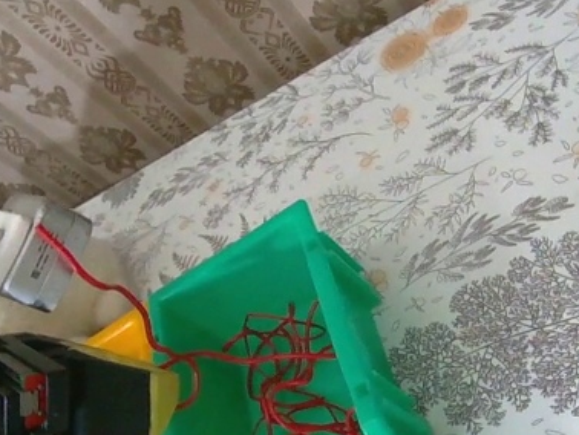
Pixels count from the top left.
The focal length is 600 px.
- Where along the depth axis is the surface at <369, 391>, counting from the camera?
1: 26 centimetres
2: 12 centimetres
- 1: 26 centimetres
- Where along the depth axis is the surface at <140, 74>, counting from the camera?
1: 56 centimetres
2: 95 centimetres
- 1: 56 centimetres
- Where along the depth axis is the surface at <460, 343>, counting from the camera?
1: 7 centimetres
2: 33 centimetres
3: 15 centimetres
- 2: 33 centimetres
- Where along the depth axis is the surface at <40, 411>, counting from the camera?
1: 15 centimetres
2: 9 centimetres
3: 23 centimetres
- 3: 23 centimetres
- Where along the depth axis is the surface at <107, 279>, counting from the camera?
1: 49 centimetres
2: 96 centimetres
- 1: 49 centimetres
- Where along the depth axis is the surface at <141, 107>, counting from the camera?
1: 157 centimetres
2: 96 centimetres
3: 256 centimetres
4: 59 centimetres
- 4: 59 centimetres
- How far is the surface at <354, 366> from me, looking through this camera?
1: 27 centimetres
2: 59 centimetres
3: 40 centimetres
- 1: 27 centimetres
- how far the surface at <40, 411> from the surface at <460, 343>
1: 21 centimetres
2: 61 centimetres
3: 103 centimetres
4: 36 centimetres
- 1: 21 centimetres
